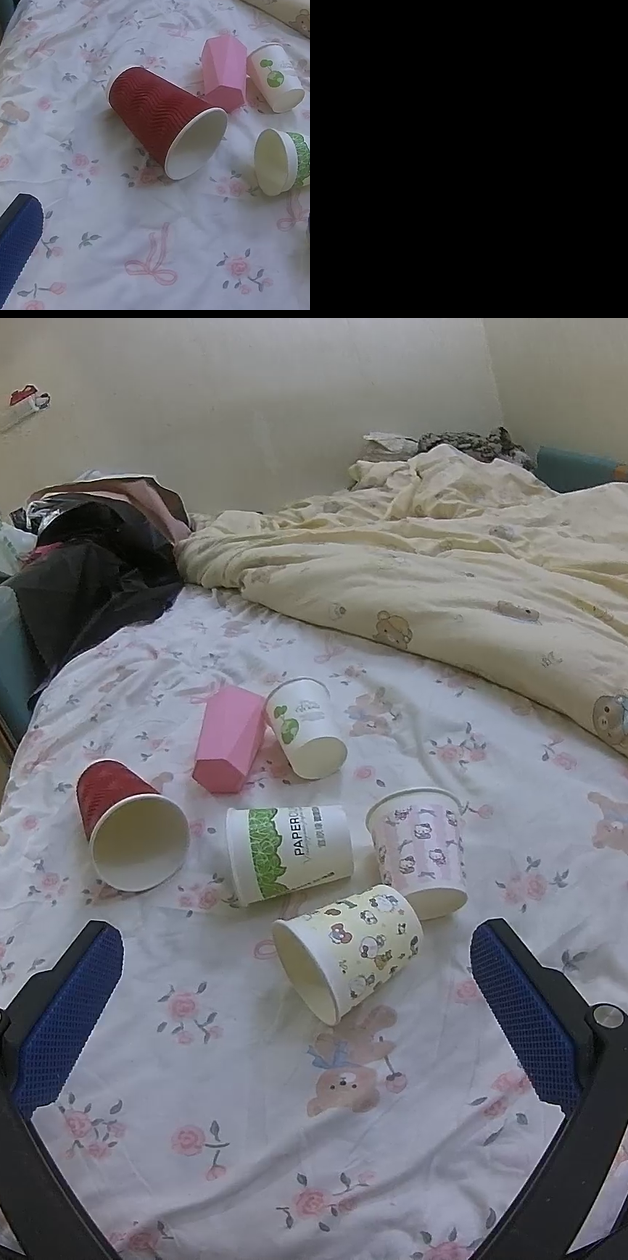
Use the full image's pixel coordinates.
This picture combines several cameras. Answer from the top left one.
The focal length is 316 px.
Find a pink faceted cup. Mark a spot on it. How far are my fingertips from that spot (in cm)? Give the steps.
Where the fingertips would meet: at (174, 190), depth: about 13.1 cm
Pink faceted cup: at (224, 74), depth: about 39.6 cm
Ahead = object depth - fingertip depth = 39.6 - 13.1 = 26.5 cm
Right of the fingertips: about 6.4 cm
Down from the fingertips: about -7.7 cm
Distance = sqrt(ahead^2 + right^2 + down^2) = sqrt(26.5^2 + 6.4^2 + (-7.7)^2) = 28.3 cm
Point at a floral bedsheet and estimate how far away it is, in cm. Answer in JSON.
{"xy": [153, 282], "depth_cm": 25.0}
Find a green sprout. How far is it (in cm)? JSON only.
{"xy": [275, 77], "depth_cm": 41.2}
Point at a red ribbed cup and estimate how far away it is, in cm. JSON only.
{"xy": [165, 118], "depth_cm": 30.0}
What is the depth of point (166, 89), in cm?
32.8
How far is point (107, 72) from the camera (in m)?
0.428
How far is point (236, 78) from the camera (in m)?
0.397
